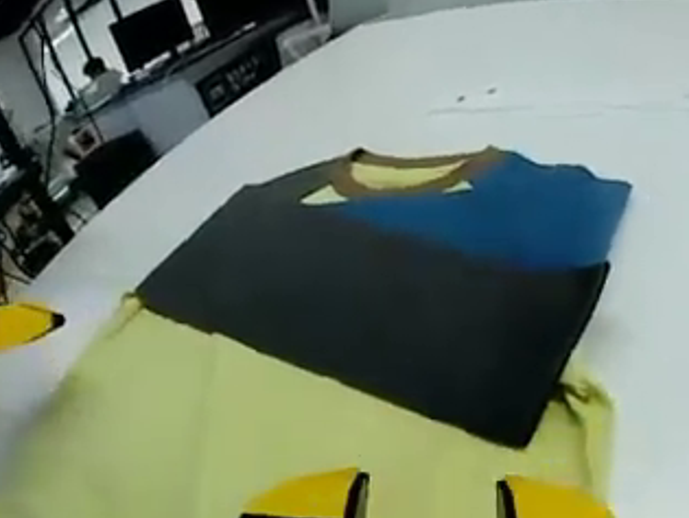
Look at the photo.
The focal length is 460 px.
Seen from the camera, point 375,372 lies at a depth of twenty-one centimetres.
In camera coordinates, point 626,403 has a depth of fifteen centimetres.
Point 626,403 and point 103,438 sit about twenty-eight centimetres from each other.
